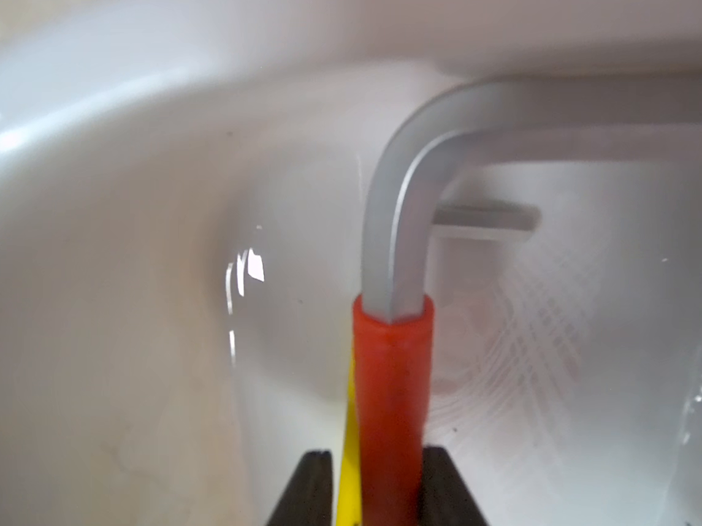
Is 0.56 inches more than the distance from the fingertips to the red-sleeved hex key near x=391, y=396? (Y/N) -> N
